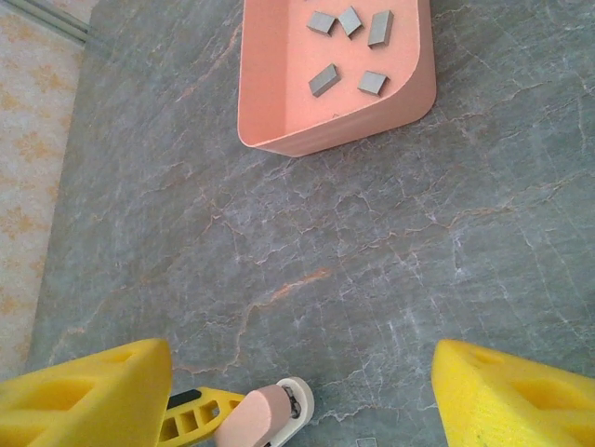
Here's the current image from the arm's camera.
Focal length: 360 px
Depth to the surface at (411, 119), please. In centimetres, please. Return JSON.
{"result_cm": 21}

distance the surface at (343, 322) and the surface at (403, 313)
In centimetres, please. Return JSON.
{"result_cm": 4}

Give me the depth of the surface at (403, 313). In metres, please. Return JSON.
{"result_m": 0.20}

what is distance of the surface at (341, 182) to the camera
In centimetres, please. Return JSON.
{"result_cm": 24}

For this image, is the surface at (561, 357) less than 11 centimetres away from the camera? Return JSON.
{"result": false}

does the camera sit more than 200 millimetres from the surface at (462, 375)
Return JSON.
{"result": false}

